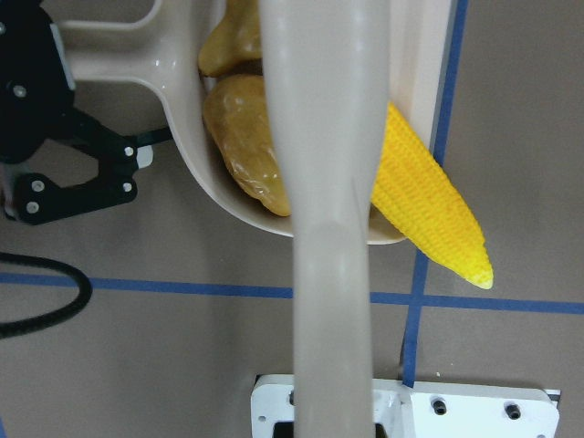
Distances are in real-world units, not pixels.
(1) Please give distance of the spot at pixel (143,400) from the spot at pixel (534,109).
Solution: The segment joining the spot at pixel (143,400) and the spot at pixel (534,109) has a length of 0.404 m.
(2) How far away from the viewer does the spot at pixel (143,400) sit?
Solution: The spot at pixel (143,400) appears at a camera distance of 0.397 m.
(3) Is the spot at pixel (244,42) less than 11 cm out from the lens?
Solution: No.
